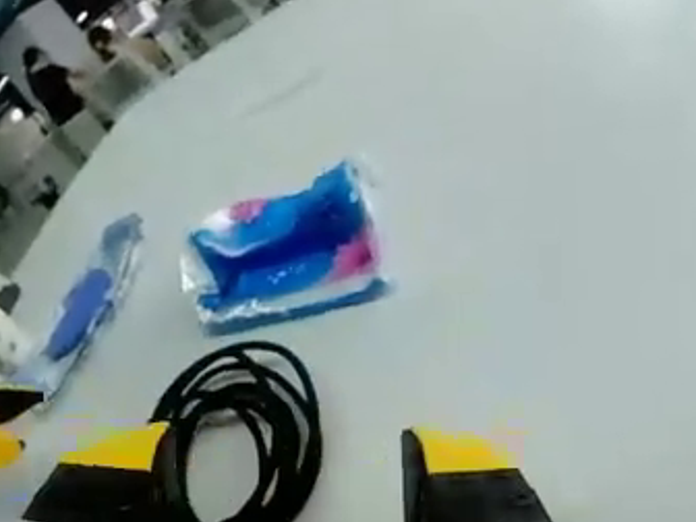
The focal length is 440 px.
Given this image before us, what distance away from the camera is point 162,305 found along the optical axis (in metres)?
0.329

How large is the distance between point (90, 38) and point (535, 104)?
319.2cm

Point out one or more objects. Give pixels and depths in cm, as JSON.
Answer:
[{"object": "blue disc", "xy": [83, 307], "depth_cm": 37.8}]

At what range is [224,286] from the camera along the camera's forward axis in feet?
0.919

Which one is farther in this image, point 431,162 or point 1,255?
point 1,255

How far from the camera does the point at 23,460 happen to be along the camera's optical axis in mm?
282

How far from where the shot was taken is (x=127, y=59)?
2.403 m

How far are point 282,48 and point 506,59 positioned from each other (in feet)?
1.489

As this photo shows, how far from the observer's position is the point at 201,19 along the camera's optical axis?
242.5 cm

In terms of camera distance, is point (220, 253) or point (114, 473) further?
point (220, 253)

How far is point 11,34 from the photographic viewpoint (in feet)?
10.725

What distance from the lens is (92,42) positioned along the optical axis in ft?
7.780

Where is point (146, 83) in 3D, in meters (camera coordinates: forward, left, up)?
(2.572, 1.351, 1.201)

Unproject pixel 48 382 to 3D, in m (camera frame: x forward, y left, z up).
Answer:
(0.321, 0.265, -0.118)

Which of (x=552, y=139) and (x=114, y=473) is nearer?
(x=114, y=473)

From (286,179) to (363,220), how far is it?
0.421 feet

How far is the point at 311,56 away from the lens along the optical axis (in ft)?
1.753

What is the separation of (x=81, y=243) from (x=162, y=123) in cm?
31.7
